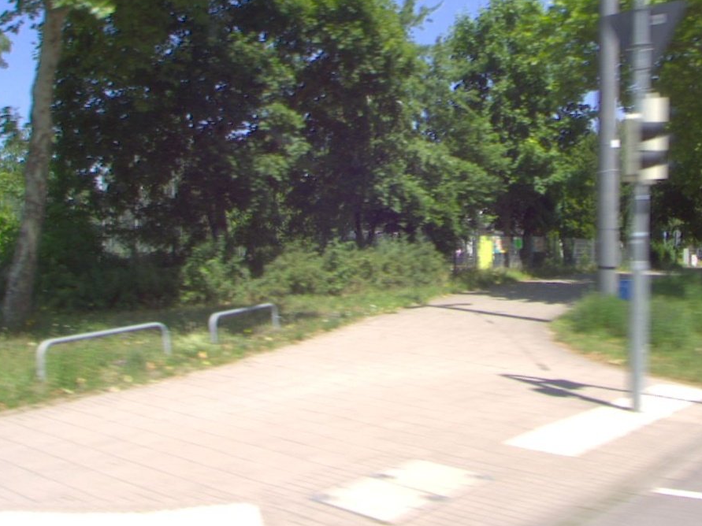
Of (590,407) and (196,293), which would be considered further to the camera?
(196,293)

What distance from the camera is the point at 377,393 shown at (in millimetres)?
8222

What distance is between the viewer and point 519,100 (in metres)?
28.9

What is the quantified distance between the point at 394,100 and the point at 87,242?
989 centimetres

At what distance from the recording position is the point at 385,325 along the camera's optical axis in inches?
540

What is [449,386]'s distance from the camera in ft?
28.6

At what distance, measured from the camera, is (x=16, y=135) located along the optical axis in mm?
12592

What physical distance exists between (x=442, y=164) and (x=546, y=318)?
931 cm

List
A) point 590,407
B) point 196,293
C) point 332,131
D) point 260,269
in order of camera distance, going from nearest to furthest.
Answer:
1. point 590,407
2. point 196,293
3. point 260,269
4. point 332,131

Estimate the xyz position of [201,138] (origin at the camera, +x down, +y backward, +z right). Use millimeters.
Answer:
(-3439, -22402, -4327)

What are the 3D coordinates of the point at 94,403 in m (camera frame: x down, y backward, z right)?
(1.31, -7.53, -2.49)

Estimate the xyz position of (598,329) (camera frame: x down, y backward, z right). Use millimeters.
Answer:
(1003, -12038, 3860)

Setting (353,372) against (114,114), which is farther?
(114,114)

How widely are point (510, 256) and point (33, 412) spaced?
81.3 feet

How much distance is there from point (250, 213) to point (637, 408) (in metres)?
12.8

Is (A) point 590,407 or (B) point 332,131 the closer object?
(A) point 590,407

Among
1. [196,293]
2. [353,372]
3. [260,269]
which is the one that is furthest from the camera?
[260,269]

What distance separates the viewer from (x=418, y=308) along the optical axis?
16.7 metres

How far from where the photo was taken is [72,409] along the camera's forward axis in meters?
7.26

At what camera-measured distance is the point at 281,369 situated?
372 inches

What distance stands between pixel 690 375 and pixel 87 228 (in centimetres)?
1637

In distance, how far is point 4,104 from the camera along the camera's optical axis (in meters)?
12.2

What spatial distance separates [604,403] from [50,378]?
5.77 meters
